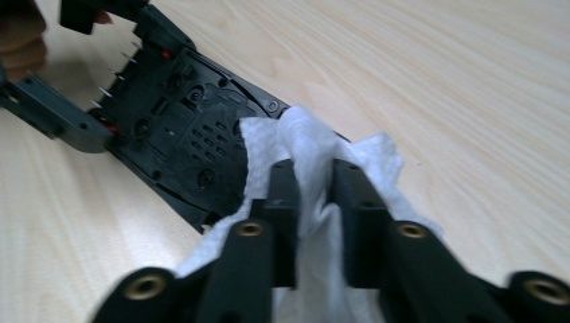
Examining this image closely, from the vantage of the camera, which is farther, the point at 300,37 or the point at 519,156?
the point at 300,37

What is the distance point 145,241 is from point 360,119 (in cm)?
13.9

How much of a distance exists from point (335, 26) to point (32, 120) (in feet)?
0.695

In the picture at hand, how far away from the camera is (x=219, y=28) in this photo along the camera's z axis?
0.246m

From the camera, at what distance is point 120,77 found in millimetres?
158

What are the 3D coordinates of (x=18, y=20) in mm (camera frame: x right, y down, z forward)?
(-148, -78, 162)

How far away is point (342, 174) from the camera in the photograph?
3.35 inches

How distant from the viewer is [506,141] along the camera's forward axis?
0.550 feet

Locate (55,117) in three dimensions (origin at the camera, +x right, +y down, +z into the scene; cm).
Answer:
(-10.3, -2.0, 13.1)

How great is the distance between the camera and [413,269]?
5.4 cm

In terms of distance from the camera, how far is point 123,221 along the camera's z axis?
15.1cm

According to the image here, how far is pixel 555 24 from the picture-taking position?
0.227 meters

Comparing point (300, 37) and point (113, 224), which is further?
point (300, 37)

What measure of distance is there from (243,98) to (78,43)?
205mm

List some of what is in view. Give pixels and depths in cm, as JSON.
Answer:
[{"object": "white wipe", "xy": [316, 176], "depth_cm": 8.9}]

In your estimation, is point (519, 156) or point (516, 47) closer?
point (519, 156)

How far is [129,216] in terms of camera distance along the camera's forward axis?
152mm

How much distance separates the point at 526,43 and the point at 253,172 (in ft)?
0.786
